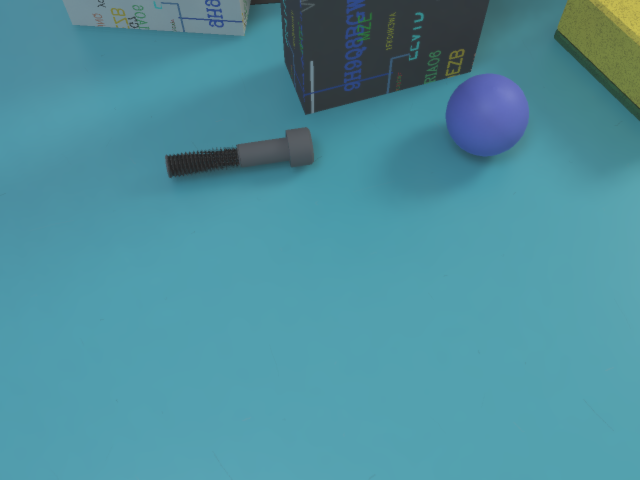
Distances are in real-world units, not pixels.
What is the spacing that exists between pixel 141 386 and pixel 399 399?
111mm

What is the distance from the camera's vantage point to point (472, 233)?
0.350 meters

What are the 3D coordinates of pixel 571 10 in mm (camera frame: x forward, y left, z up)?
(384, -132, 120)

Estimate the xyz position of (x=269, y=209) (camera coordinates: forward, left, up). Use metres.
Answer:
(0.357, 0.025, 0.015)

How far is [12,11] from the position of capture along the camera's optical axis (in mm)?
421

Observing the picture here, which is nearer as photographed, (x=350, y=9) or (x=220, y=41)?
(x=350, y=9)

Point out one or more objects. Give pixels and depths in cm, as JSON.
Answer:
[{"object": "ball", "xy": [487, 114], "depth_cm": 33.9}]

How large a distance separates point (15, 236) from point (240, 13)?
0.164 meters

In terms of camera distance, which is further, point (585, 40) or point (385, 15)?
point (585, 40)

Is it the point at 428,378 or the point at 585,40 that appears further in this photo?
the point at 585,40

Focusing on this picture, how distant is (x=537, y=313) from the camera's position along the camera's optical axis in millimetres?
331

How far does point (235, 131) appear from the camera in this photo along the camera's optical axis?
380 mm

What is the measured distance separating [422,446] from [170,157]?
177mm

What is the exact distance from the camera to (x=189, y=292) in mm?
337

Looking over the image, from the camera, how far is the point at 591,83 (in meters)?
0.393

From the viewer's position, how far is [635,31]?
1.171ft

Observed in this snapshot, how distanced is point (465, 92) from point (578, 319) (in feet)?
0.383

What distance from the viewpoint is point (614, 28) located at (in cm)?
36.4
